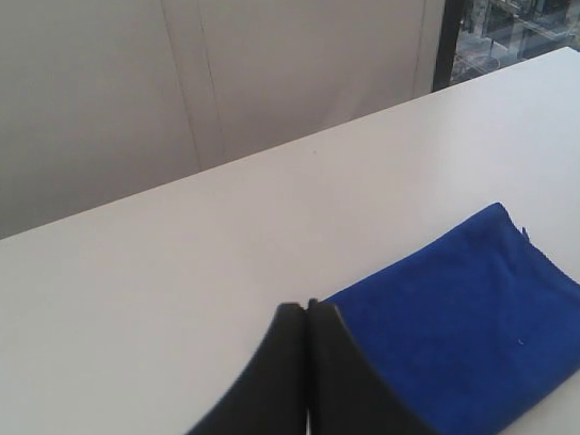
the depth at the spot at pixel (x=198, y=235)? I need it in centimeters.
roughly 64.9 centimeters
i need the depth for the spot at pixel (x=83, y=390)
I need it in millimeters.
roughly 497 millimeters
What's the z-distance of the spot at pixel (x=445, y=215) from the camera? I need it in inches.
roughly 25.3 inches
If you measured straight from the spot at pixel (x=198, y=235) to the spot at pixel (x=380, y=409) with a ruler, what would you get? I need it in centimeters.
roughly 58.7 centimeters
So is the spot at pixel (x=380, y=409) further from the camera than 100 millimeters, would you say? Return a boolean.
false
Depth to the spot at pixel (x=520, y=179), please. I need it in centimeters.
roughly 68.5 centimeters
